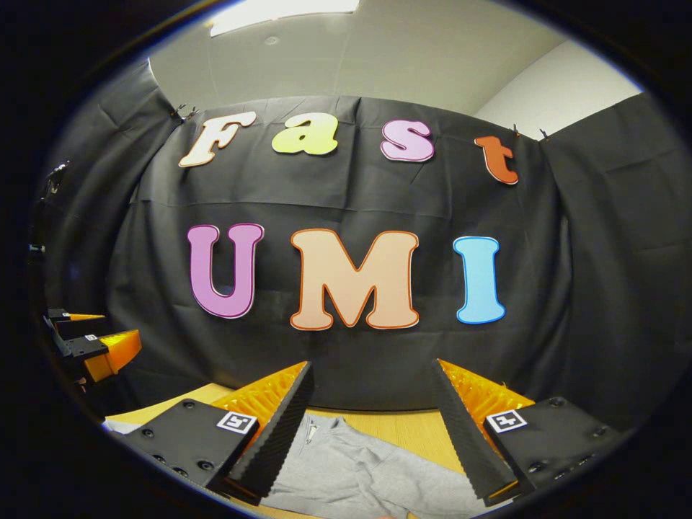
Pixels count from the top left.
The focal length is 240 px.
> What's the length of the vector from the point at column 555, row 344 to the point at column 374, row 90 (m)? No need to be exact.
2.64 metres
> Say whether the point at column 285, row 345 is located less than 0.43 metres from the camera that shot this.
no
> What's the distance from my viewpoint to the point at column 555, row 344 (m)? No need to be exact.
0.53 metres
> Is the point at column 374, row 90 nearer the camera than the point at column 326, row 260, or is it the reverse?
the point at column 326, row 260
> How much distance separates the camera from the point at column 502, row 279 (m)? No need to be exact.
0.63 metres
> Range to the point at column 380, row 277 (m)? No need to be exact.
0.65 metres
